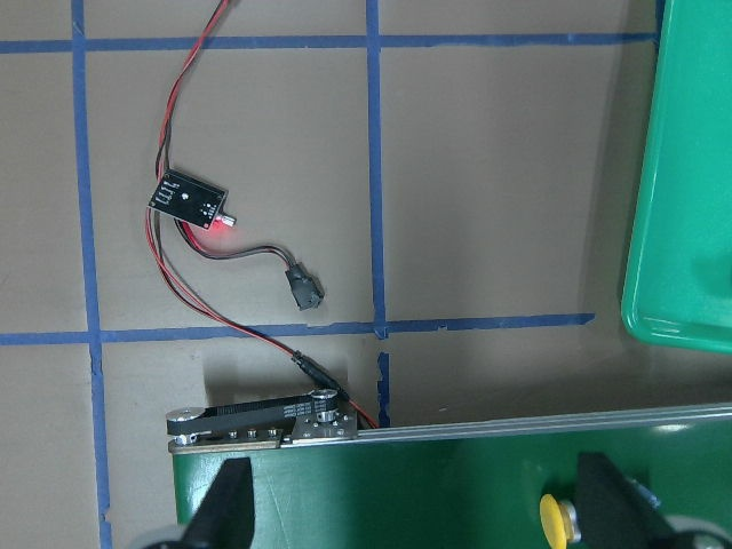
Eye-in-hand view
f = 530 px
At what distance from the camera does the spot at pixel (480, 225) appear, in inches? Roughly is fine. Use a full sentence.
The estimated depth of the spot at pixel (480, 225) from the camera is 18 in.
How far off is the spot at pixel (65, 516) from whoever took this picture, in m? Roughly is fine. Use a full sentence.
The distance from the camera to the spot at pixel (65, 516) is 0.45 m.
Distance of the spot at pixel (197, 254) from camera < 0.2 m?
no
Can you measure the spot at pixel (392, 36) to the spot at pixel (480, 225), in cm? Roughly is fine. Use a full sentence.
Measured in 3D, the distance from the spot at pixel (392, 36) to the spot at pixel (480, 225) is 17 cm.
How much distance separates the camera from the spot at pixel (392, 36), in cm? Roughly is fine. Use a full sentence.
From the lens, the spot at pixel (392, 36) is about 44 cm away.
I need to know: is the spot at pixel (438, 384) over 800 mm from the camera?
no
